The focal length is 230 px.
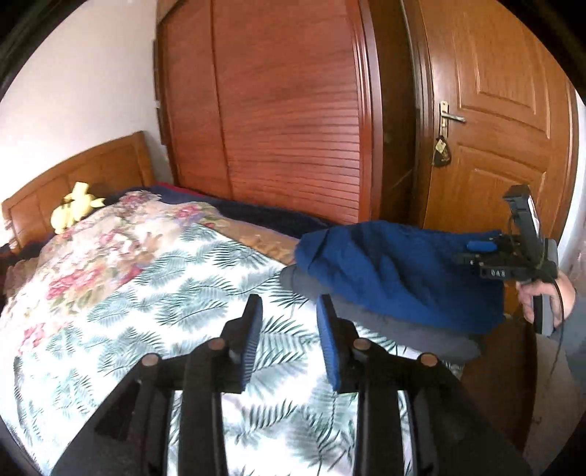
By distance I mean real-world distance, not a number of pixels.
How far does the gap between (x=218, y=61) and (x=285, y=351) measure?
1.088 m

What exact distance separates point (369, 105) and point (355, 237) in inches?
14.58

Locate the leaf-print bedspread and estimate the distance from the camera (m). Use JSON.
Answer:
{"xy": [165, 308], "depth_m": 0.463}

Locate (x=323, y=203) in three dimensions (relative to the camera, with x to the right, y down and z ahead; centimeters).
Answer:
(11.0, -13.2, 73.3)

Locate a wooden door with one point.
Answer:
(494, 128)

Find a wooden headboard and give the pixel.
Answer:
(71, 180)

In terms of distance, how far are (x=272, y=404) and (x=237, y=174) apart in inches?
35.97

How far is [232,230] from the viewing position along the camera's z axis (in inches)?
25.84

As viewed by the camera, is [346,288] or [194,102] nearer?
[346,288]

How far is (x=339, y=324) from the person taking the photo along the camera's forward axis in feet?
0.331

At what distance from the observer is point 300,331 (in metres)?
0.378

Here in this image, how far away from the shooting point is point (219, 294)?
48.2cm

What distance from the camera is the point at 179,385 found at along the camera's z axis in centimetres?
6.5

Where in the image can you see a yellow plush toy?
(75, 212)

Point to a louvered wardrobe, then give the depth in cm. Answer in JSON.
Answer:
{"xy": [293, 110], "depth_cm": 62.9}

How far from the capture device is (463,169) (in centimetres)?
76.0

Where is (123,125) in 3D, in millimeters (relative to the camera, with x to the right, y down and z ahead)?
(-1361, -962, 1256)

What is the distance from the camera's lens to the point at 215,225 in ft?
2.271

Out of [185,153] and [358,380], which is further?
[185,153]

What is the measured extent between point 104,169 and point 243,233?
4.907 feet

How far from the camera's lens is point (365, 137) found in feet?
1.738

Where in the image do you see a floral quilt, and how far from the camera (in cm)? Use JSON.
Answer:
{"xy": [110, 241], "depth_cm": 82.6}

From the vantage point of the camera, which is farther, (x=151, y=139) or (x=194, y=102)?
(x=151, y=139)
